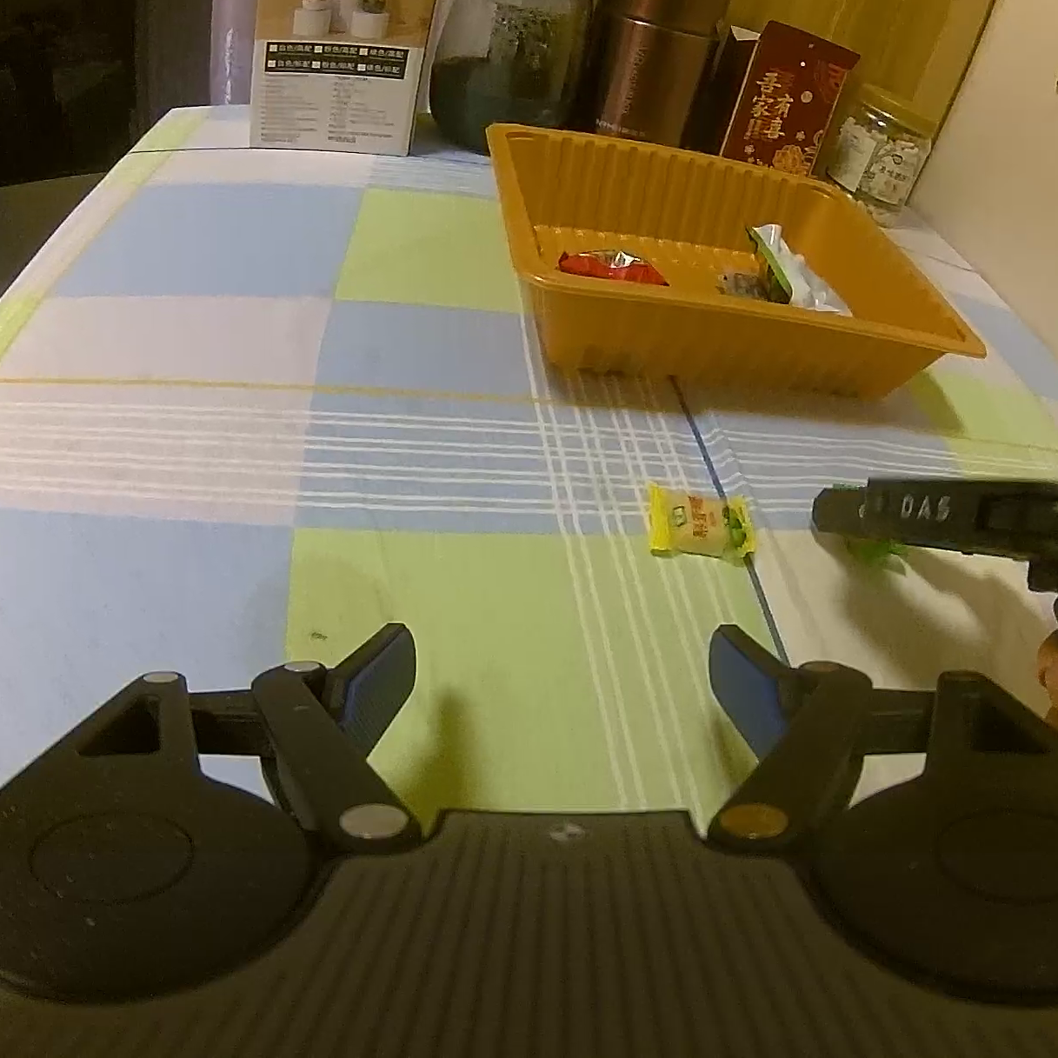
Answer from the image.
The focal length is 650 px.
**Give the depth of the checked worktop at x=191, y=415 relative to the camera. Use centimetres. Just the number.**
23.8

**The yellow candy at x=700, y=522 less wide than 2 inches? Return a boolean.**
true

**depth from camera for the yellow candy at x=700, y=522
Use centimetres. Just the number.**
24.9

